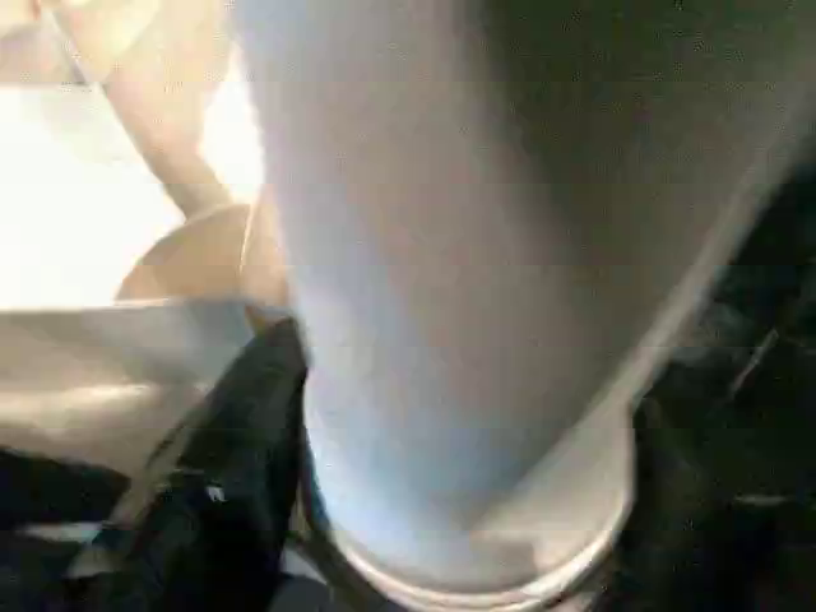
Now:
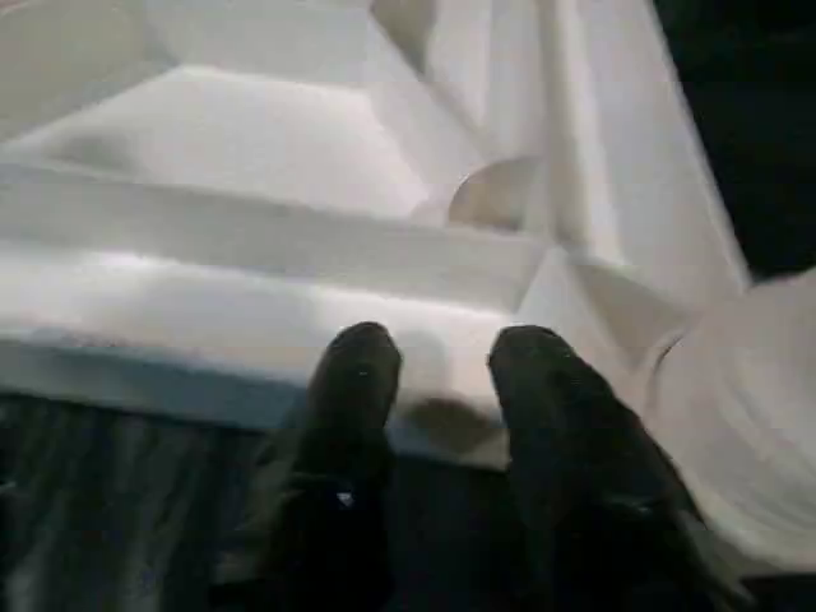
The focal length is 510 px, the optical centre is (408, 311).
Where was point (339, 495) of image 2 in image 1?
on the gripper
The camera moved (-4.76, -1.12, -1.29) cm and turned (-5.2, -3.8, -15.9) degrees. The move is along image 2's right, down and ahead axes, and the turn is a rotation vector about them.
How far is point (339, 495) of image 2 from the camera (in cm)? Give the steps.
Match in image 1: it moves with the camera, so can't triangulate
Depth ≈ 6.8 cm
